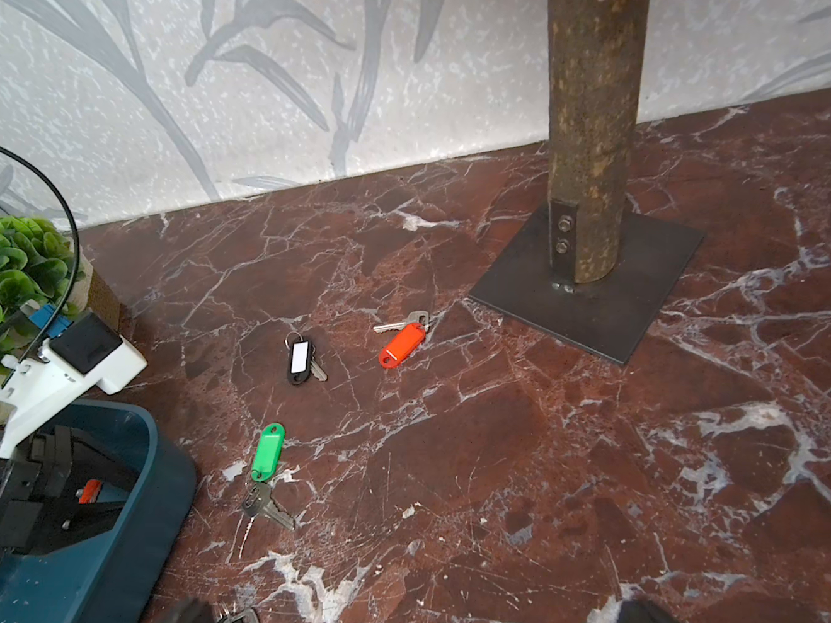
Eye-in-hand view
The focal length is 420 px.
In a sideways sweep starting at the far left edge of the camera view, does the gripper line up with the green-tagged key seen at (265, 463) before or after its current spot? Before.
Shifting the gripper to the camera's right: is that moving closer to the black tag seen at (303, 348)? No.
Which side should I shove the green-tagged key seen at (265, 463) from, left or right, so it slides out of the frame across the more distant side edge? Left.
